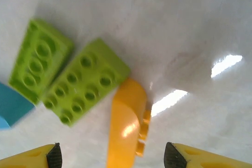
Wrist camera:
Does the green bricks @ 86,86 lie on the left-hand or right-hand side of the gripper?
[A] right
[B] left
[B] left

If the gripper moves 3 inches in the direction it points, is it still short of the green bricks @ 86,86, or not?
[A] No
[B] Yes
[A] No

distance from camera to the orange brick @ 126,126?
[A] 9 inches
[B] 4 inches
[B] 4 inches

